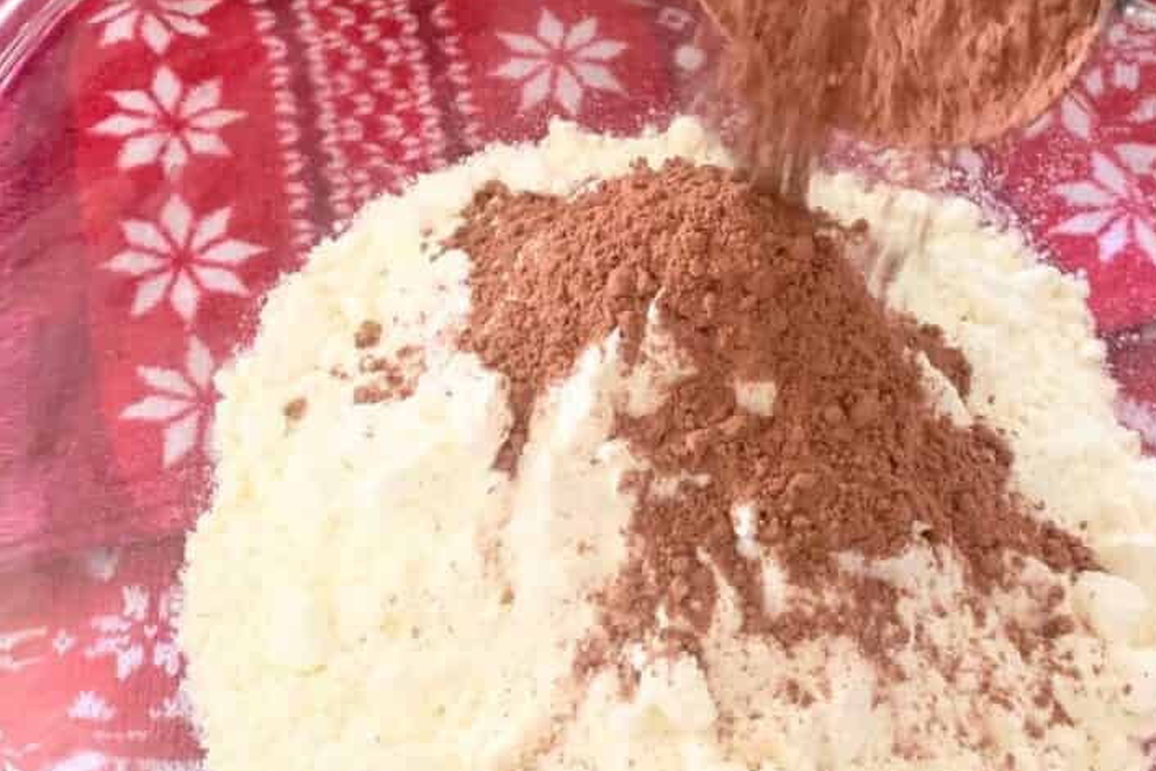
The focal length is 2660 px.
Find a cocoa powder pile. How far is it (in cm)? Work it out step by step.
Position in the image: (717, 432)
Opposite edges: (492, 185), (1045, 639)
Size in pixels = sqrt((1045 - 492)**2 + (639 - 185)**2) = 715 px
Physical size ~ 11.7 cm
Distance = focal length * physical size / size in pixels = 2660 * 11.7 / 715 = 43.5 cm
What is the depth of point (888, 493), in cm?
43.0
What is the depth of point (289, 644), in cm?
43.2
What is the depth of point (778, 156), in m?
0.454
